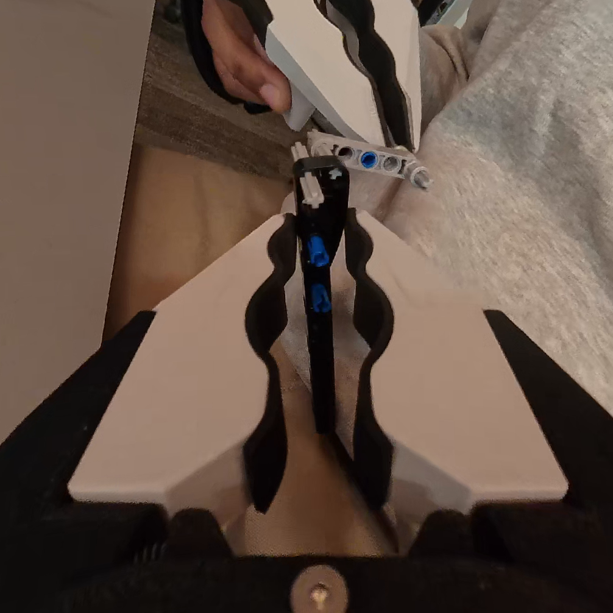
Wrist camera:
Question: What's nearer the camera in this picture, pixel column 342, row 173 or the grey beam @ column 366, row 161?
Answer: Pixel column 342, row 173.

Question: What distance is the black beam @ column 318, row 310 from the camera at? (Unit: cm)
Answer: Roughly 14.6 centimeters.

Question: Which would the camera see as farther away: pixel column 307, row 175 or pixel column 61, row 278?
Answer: Pixel column 61, row 278.

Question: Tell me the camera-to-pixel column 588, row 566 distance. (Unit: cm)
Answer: Roughly 5.8 centimeters.

